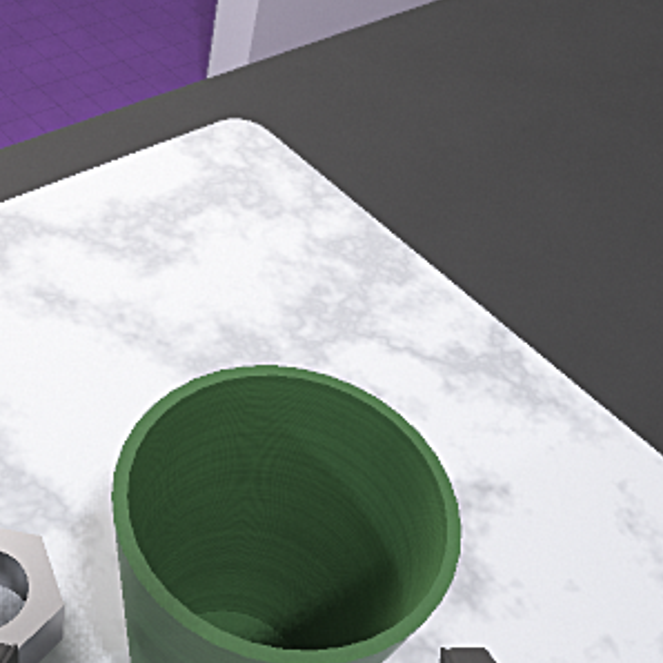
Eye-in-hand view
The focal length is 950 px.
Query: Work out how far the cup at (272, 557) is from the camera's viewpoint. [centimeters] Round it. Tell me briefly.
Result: From the viewpoint of this photo, the cup at (272, 557) is 25 centimeters away.
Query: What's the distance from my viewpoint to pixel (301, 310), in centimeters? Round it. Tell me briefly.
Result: The camera is separated from pixel (301, 310) by 37 centimeters.
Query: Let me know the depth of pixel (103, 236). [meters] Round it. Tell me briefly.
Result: From the viewpoint of this photo, pixel (103, 236) is 0.37 meters away.
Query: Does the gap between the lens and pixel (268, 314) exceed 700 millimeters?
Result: no
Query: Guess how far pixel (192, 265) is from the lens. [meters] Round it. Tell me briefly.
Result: The range from the camera to pixel (192, 265) is 0.37 meters.
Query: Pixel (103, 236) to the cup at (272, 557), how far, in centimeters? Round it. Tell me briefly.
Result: The Euclidean distance from pixel (103, 236) to the cup at (272, 557) measures 17 centimeters.
